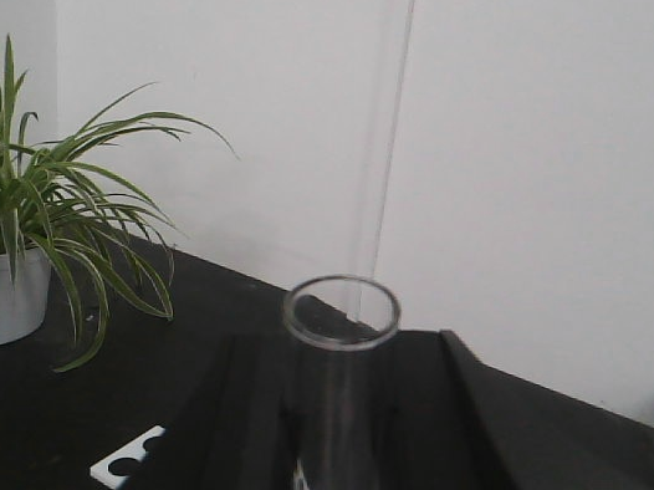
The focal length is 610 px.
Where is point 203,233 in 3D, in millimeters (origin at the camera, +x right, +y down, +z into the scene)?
(-224, -21, 1122)

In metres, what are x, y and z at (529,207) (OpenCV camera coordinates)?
(0.267, -0.050, 0.809)

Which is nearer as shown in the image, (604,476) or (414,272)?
(604,476)

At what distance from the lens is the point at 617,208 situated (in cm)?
75.5

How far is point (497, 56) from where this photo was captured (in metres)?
0.783

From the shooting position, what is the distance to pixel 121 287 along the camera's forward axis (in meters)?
0.909

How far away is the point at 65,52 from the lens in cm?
119.5

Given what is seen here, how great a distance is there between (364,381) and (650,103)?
0.744m

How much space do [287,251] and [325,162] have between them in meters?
0.173

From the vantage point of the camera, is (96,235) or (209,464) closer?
(209,464)

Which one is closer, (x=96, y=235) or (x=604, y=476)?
(x=604, y=476)

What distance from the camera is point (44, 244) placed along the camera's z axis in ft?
2.197

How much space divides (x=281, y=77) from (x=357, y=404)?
911mm

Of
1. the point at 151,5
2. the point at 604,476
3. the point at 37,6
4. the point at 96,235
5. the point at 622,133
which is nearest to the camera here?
the point at 604,476

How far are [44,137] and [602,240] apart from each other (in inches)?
41.21

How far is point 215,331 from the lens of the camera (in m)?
0.886

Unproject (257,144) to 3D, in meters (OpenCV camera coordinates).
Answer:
(-0.113, -0.165, 1.008)

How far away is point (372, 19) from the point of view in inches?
33.67

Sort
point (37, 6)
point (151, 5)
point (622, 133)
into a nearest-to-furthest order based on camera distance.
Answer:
point (622, 133) → point (151, 5) → point (37, 6)

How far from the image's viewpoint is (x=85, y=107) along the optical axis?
1204 mm

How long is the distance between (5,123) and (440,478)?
0.816m

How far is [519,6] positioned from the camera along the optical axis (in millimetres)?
756

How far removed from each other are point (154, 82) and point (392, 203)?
499mm
